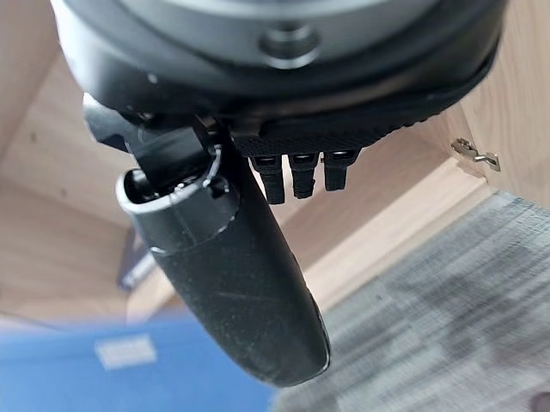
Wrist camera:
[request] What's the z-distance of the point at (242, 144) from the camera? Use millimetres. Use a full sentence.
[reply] From the viewpoint of this photo, the point at (242, 144) is 72 millimetres away.
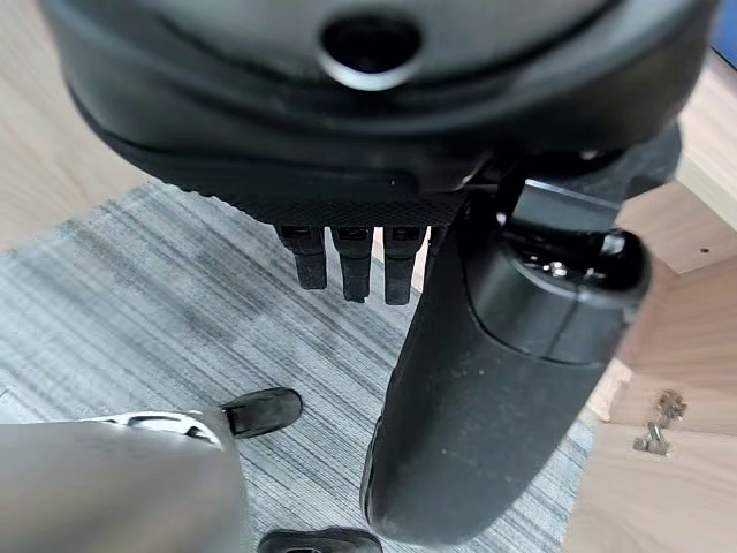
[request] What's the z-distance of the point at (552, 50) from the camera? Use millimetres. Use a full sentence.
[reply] From the viewpoint of this photo, the point at (552, 50) is 42 millimetres away.
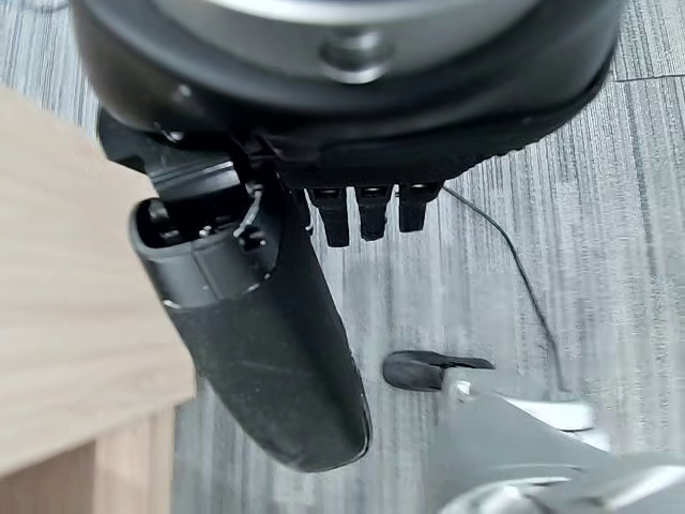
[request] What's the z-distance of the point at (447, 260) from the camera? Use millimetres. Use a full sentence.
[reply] From the viewpoint of this photo, the point at (447, 260) is 560 millimetres away.
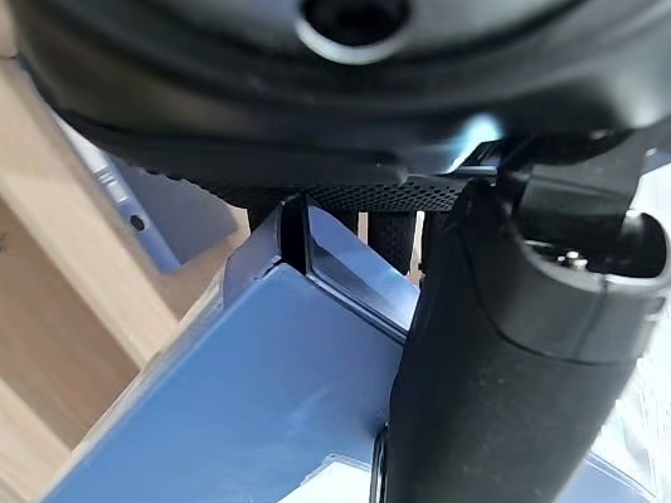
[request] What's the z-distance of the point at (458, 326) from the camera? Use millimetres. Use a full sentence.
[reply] From the viewpoint of this photo, the point at (458, 326) is 59 millimetres away.
